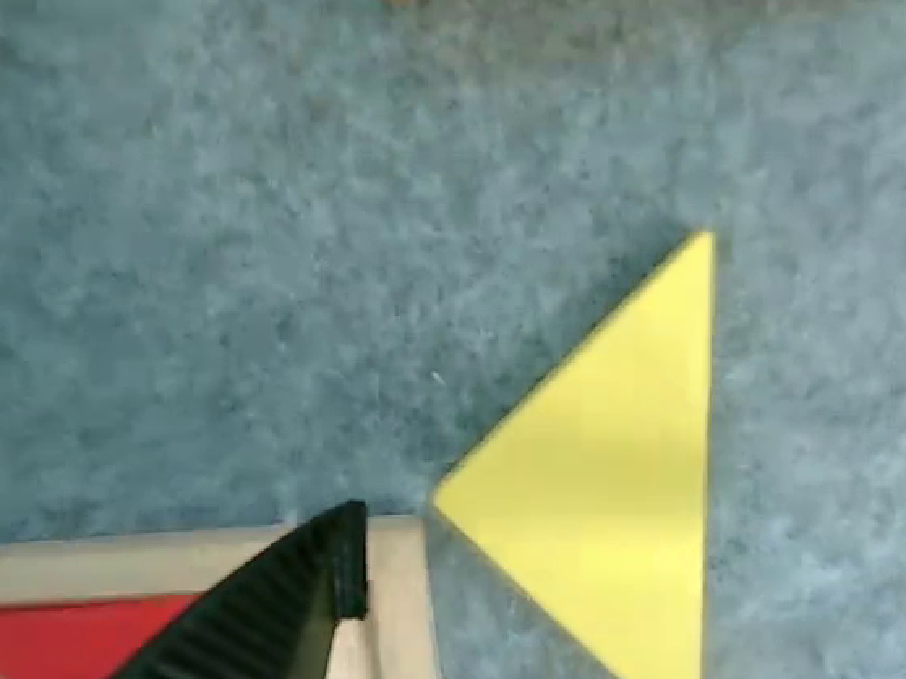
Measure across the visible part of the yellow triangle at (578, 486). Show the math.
Real size ≈ 5.1 cm
Endpoints: (442, 482), (707, 490)
Size in the image = √((707 - 442)² + (490 - 482)²) = 265 px
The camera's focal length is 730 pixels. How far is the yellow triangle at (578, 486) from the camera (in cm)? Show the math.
Distance from the camera = focal length · real size / size in the image = 730 · 5.1 / 265 = 14.0 cm
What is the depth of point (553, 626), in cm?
15.2
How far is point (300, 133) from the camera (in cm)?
14.1
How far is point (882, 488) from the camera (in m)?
0.140
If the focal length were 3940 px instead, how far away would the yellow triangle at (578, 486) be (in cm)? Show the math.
Distance from the camera = focal length · real size / size in the image = 3940 · 5.1 / 265 = 75.8 cm
